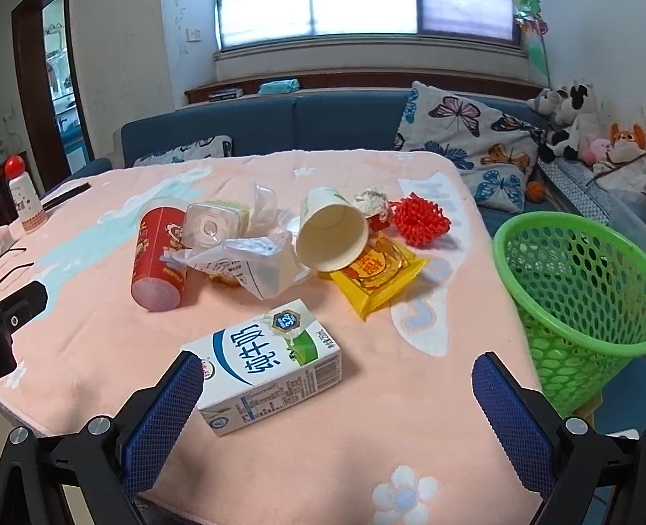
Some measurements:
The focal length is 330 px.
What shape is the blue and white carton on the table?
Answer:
It is a rectangular box.
How far are the milk carton at [270, 366] and the yellow snack packet at [378, 271] from each other? Use mm. Number only.
Answer:
148
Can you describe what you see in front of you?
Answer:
A table with a pink cloth holds a carton, cups, a yellow packet and some crumpled packaging, with a green basket beside it and a blue sofa behind.
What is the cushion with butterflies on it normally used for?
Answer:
It is used for resting or leaning against comfortably on a seat.
Which of these two is further from the camera: the green basket at [583, 290], the paper cup at [331, 236]?
Answer:
green basket
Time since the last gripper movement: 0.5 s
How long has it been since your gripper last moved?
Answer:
0.5 seconds
